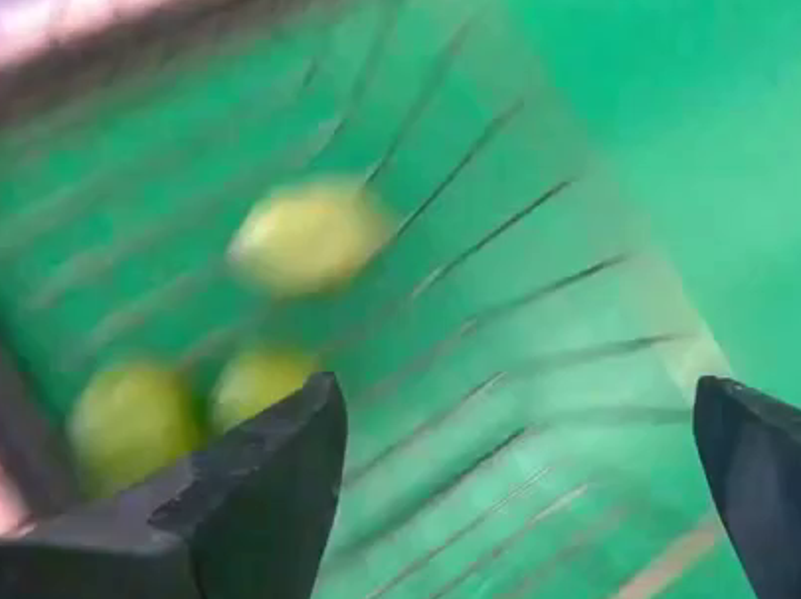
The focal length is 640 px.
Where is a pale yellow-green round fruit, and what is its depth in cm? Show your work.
Location: (266, 374)
Edge pixels: (212, 406), (300, 352)
Size in pixels = √((300 - 212)² + (406 - 352)²) = 103 px
Real size ≈ 3.9 cm
Distance from the camera = focal length · real size / size in pixels = 640 · 3.9 / 103 = 24.2 cm
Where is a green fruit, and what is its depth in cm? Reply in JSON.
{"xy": [133, 422], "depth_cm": 24.0}
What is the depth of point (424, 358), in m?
0.297
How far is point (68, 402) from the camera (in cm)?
27.4
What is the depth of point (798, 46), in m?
0.335
